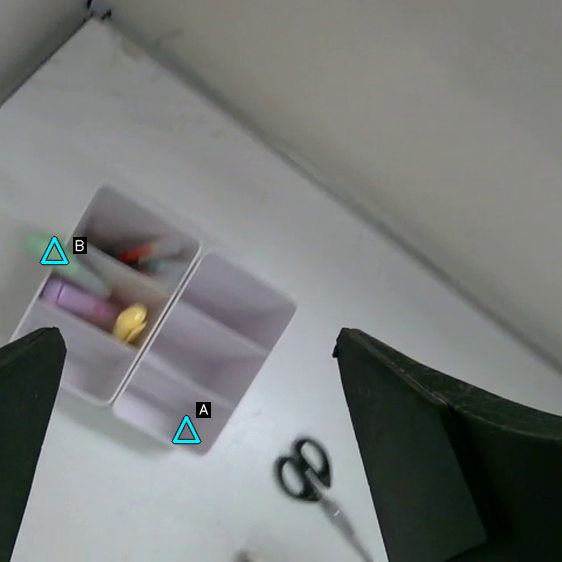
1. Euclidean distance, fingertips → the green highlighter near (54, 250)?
7.7 inches
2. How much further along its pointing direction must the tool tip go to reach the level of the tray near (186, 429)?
3.8 inches
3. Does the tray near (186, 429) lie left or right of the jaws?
Left
